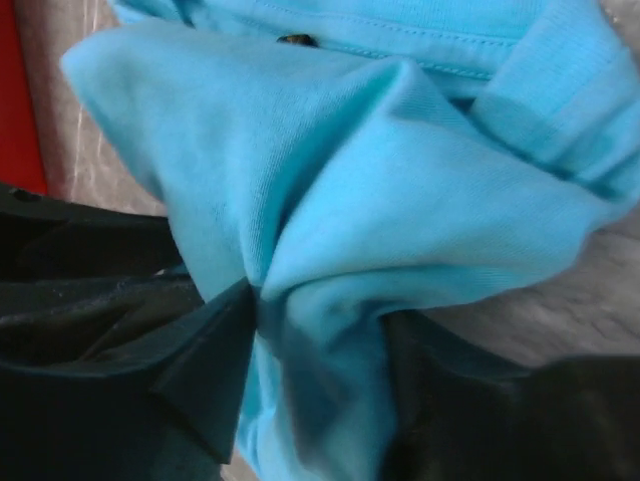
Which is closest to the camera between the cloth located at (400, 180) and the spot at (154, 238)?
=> cloth located at (400, 180)
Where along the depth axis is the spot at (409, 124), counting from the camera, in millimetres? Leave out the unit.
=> 92
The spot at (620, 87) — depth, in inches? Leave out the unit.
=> 3.2
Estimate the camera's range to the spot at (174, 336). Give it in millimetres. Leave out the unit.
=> 90
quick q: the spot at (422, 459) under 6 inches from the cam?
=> Yes
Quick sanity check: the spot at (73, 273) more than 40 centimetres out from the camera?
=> No
